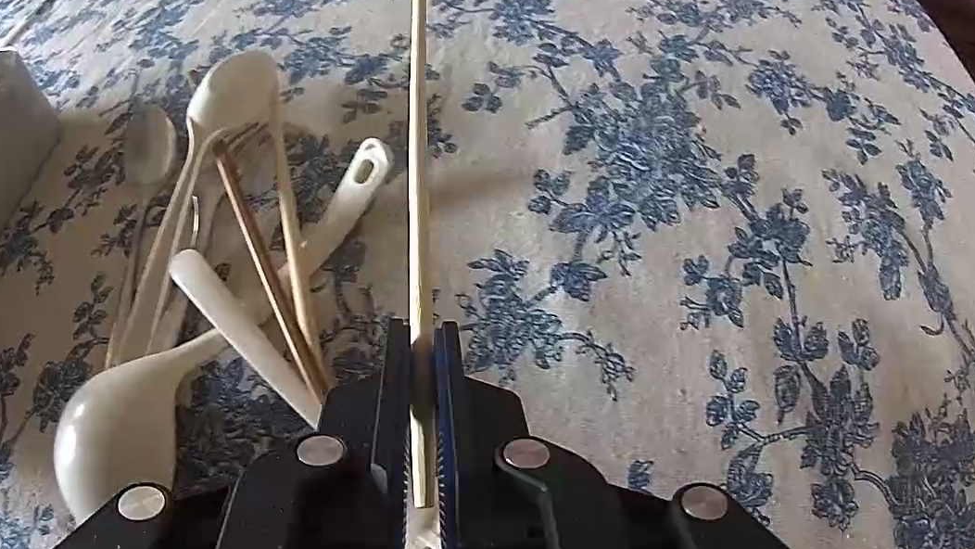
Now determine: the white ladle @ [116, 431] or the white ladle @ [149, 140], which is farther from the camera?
the white ladle @ [149, 140]

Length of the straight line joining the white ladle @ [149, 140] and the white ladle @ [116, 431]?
approximately 15.4 centimeters

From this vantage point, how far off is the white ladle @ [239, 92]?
approximately 22.3 centimeters

